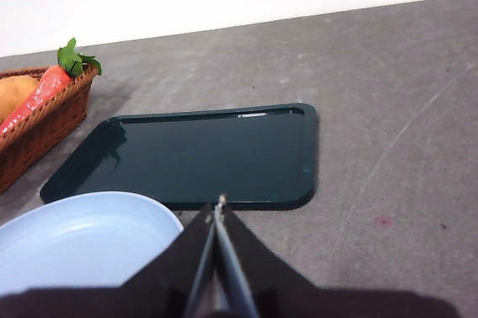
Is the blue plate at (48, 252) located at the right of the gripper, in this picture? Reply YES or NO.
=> NO
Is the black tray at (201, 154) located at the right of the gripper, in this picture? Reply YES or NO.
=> NO
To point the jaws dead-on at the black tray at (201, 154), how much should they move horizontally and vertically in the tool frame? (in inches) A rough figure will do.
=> The gripper should go 1 in left and 3 in down.
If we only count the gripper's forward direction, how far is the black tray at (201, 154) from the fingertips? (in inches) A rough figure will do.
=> Around 10 in forward.
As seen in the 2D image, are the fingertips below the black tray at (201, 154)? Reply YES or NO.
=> YES.
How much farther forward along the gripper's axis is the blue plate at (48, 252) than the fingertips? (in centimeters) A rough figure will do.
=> Approximately 15 cm.
